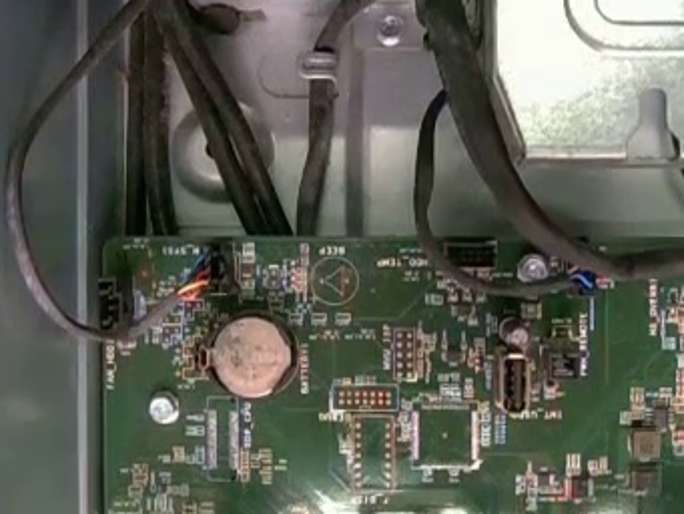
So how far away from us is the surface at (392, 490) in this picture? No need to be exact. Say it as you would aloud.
Twenty centimetres.
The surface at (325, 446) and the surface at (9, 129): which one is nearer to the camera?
The surface at (9, 129).
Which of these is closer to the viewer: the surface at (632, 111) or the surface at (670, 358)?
The surface at (632, 111).
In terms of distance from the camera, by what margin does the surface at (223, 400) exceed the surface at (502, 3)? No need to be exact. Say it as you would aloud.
Nine centimetres.
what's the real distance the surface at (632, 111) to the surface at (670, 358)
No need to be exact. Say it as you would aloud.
Ten centimetres.
